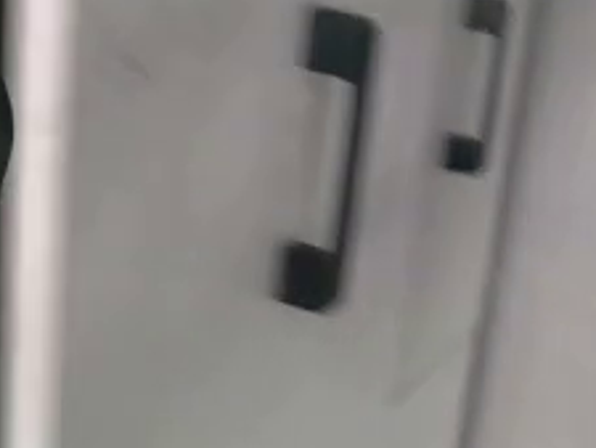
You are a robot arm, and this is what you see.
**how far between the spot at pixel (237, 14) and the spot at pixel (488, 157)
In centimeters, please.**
29.2 cm.

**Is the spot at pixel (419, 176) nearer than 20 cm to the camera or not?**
No.

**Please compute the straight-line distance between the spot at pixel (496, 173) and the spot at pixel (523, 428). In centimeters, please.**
27.1 cm.

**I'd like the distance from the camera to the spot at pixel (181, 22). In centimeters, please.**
27.5 cm.

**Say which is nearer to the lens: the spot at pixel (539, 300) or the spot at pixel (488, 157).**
The spot at pixel (488, 157).

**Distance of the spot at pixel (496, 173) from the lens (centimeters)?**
58.0 cm.

